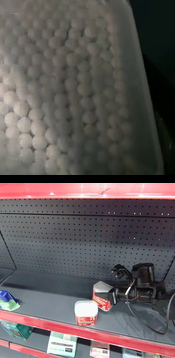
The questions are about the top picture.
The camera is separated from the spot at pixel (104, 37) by 99 mm.
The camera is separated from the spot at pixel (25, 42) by 93 mm.
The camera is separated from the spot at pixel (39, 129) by 85 mm.
